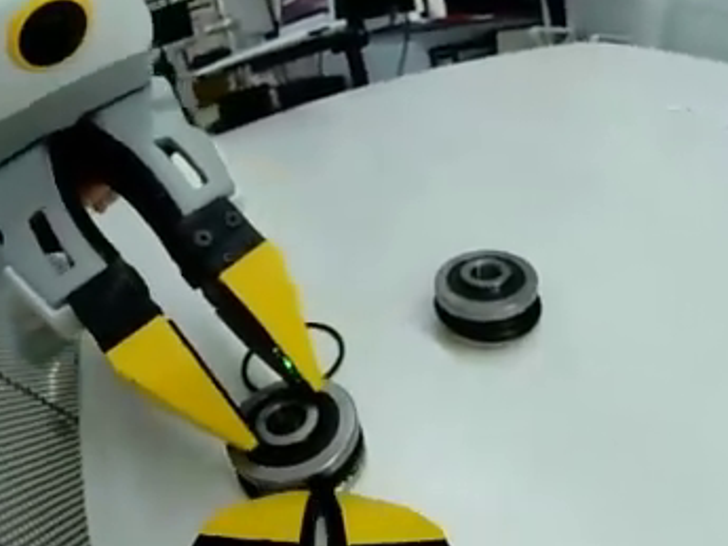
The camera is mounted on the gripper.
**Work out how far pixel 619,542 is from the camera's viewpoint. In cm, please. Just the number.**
9.1

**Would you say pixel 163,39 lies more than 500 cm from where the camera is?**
no

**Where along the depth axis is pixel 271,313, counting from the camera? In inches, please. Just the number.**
5.1

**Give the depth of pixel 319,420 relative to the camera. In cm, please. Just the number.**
12.5

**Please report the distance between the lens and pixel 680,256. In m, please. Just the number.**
0.185

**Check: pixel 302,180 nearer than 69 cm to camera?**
yes

